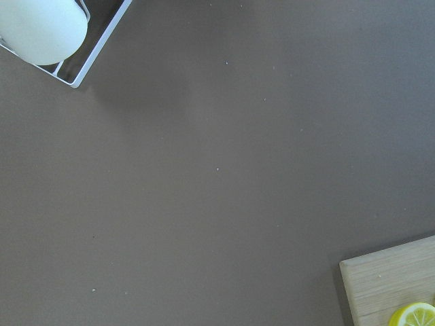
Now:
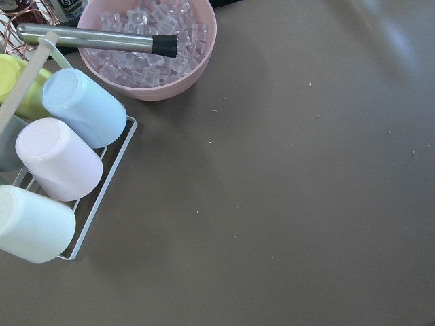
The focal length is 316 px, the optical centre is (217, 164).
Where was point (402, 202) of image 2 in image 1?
out of view
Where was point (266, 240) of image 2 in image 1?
[298, 110]
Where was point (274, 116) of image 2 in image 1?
out of view
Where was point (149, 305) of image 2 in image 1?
[158, 152]
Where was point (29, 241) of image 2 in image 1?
[32, 21]
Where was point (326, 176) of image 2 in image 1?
[381, 54]
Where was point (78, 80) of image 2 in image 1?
out of view
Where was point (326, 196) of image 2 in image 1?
[375, 76]
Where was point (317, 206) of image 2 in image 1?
[362, 85]
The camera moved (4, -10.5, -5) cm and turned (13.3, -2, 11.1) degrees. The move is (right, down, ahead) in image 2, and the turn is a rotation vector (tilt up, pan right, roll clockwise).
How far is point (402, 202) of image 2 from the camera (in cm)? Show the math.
Match in image 1: out of view, so can't triangulate
Depth by eye ~ 47.3 cm
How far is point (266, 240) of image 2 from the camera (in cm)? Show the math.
Match in image 1: (298, 110)
Lens distortion: small
Without the rotation = (298, 110) rotated by (-13.3, 2, -11.1) degrees = (303, 168)
Shift in y = 168 - 240 = -72 px
Pixels from centre = 168 - 164 = 4 px
Depth = (focal length * move down - pixels from centre * move ahead) / shift = (316 * (-10.5) - 4 * (-5)) / (-72) = (-3318 - (-20)) / (-72) = -3298 / (-72) = 45.8 cm
